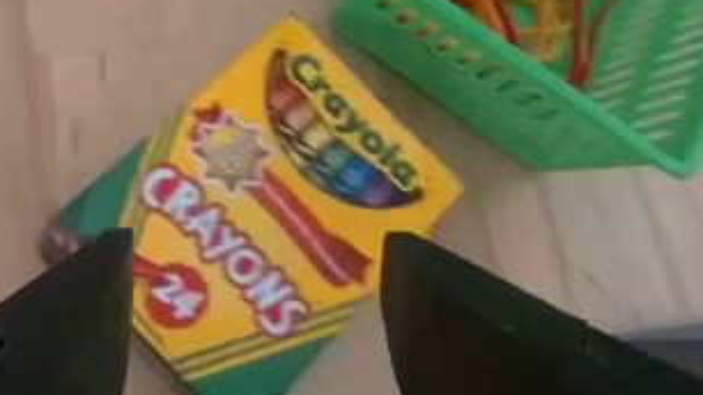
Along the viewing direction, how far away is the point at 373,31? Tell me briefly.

I'd estimate 9.2 in.

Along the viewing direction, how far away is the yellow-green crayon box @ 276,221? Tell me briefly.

I'd estimate 7.9 in.

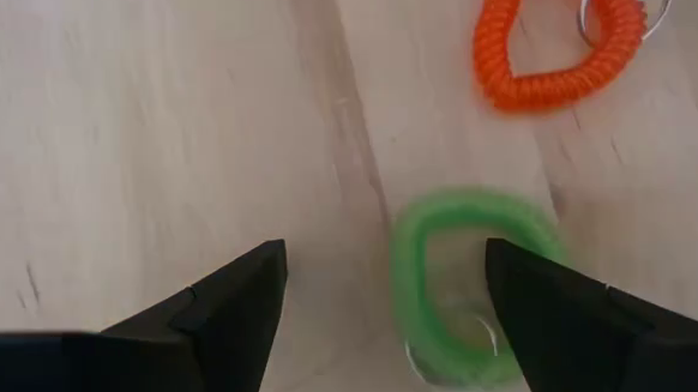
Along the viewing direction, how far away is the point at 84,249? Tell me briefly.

I'd estimate 4.4 in.

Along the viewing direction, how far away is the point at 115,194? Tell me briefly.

I'd estimate 4.4 in.

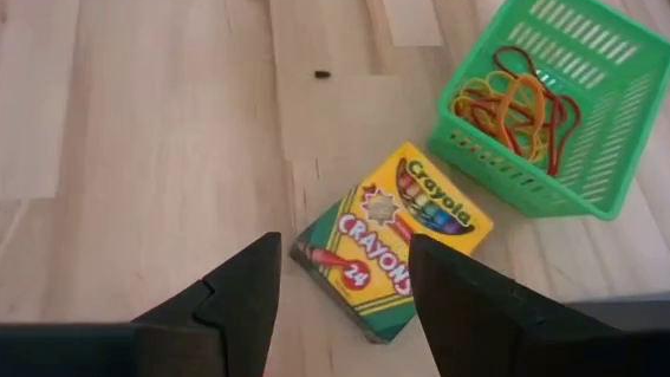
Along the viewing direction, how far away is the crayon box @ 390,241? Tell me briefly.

I'd estimate 8.5 in.

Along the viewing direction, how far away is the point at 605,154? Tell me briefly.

I'd estimate 9.6 in.

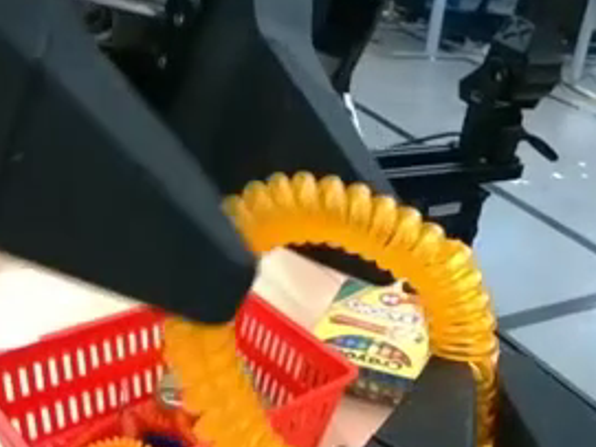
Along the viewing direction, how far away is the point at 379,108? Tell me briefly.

I'd estimate 152.1 in.

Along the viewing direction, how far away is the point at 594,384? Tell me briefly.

I'd estimate 73.3 in.

